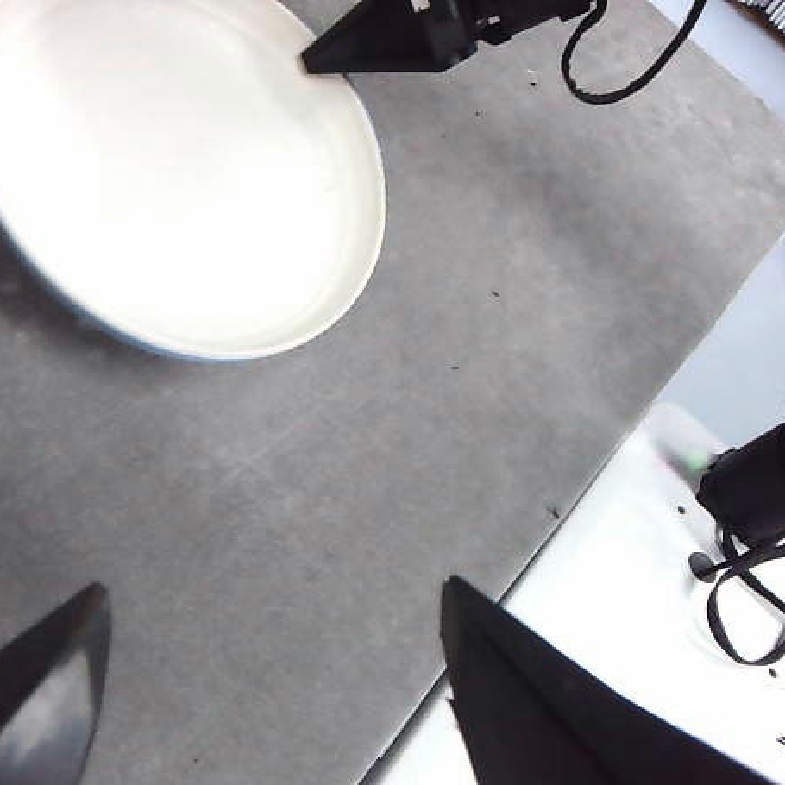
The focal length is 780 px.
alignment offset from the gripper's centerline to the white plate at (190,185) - left: 48 mm and up: 39 mm
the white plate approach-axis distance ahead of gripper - 333 mm
